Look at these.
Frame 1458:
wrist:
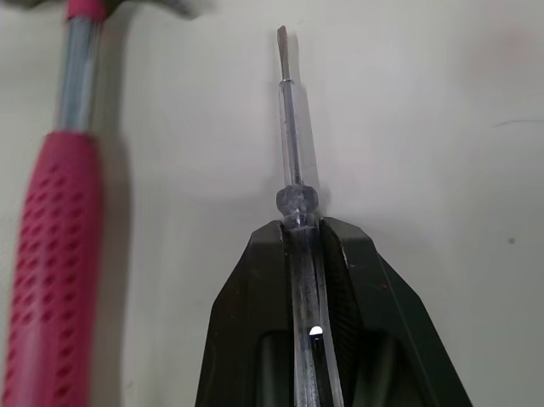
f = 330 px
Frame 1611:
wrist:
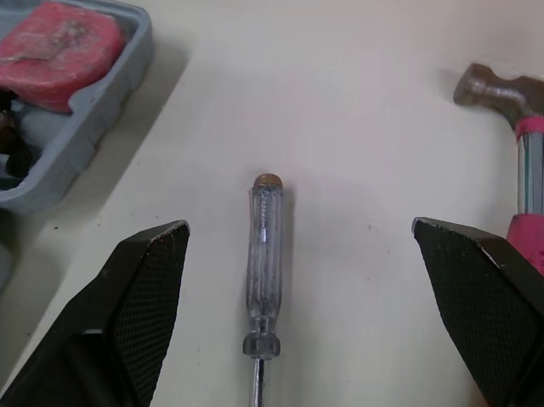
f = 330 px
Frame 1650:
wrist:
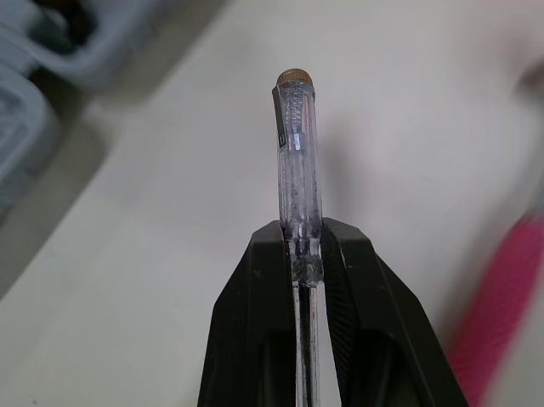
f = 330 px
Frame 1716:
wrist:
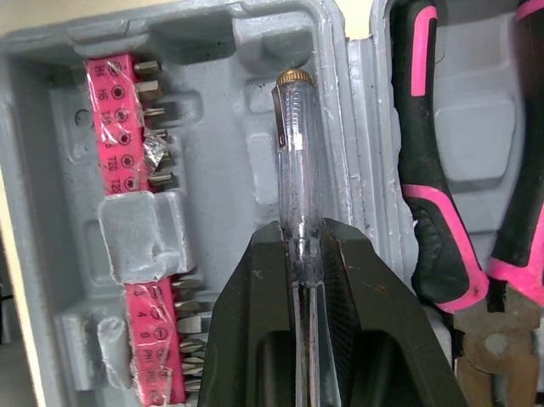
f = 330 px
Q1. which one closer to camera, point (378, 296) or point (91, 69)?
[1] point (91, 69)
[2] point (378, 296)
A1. 2

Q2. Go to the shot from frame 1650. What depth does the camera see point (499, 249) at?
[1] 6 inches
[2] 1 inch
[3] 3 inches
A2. 1

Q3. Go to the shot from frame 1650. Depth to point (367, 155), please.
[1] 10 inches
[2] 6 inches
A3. 2

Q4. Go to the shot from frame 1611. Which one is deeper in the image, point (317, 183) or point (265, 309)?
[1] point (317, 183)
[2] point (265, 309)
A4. 1

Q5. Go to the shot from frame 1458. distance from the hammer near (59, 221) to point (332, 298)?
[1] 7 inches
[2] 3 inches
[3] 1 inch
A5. 2

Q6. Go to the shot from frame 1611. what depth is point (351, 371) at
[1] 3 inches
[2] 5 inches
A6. 2

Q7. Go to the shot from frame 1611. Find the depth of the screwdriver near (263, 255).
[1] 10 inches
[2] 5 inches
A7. 2

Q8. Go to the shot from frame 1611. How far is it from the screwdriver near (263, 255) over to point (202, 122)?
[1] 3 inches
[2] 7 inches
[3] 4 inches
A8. 1

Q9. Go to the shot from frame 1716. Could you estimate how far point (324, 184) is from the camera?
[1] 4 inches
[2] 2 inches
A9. 1

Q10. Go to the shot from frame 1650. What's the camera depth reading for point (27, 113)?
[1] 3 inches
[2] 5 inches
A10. 2

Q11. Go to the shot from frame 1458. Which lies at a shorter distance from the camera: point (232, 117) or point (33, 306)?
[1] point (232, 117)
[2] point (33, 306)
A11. 2

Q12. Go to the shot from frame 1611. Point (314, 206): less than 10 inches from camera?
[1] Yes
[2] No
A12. 1

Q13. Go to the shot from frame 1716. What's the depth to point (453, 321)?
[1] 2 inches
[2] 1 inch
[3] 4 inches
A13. 3

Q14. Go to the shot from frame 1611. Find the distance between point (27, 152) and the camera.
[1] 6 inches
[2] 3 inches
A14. 1

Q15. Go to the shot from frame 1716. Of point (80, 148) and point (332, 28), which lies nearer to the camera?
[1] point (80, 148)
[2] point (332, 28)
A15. 2

